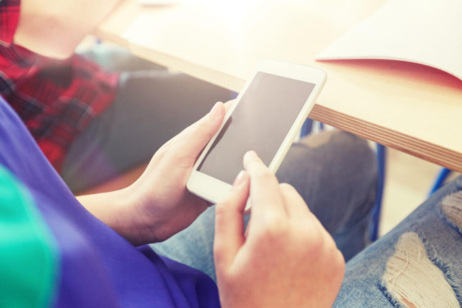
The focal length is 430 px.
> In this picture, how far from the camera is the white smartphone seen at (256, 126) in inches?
Looks like 12.4 inches.
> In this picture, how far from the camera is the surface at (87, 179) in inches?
Looks like 17.6 inches.
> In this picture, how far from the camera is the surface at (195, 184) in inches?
Looks like 12.3 inches.
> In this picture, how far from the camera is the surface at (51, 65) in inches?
Looks like 17.5 inches.
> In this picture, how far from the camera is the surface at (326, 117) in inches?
Looks like 11.8 inches.
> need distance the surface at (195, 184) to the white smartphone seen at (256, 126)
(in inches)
Close to 2.4 inches.
